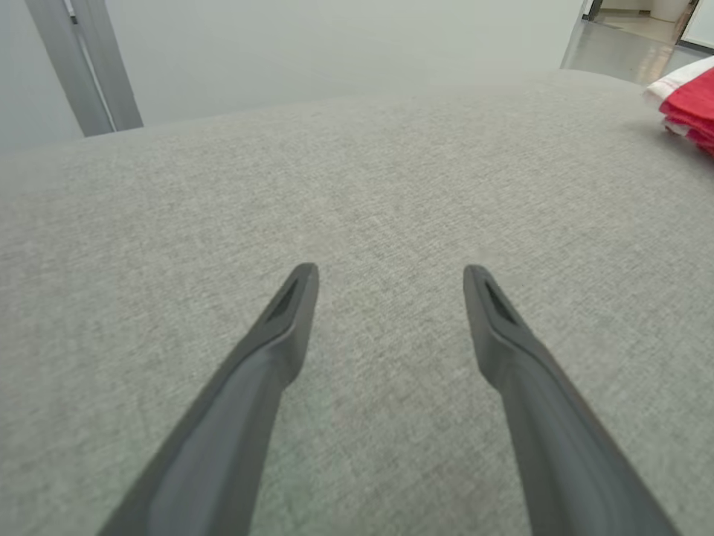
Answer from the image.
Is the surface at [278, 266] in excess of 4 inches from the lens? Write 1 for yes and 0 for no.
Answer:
1
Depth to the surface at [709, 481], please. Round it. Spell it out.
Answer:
Four inches.
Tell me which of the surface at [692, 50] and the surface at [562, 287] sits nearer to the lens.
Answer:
The surface at [562, 287].
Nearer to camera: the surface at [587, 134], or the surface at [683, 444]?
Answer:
The surface at [683, 444].
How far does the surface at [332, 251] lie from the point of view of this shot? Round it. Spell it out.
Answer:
Six inches.
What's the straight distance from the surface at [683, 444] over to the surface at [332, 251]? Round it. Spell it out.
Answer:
Five inches.
